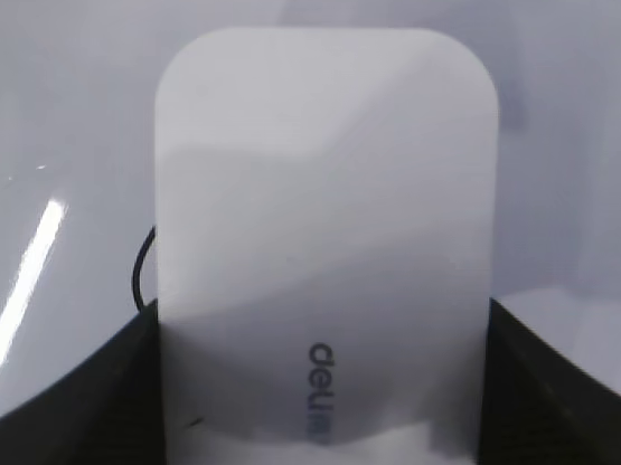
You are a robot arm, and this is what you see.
How far off is the surface at (x=490, y=395) from whoever took this picture (millimetres)? No need to be exact. Reply in plain English. -> It's about 98 millimetres away.
Work out how far the surface at (x=426, y=39) is from the camera's viewpoint. (in millimetres) No need to be exact. Reply in plain English. -> The camera is 95 millimetres from the surface at (x=426, y=39).
Tell me the distance between the surface at (x=198, y=326) and the surface at (x=218, y=73). (in millimetres) No need to be exact. Reply in plain English. -> Just about 46 millimetres.
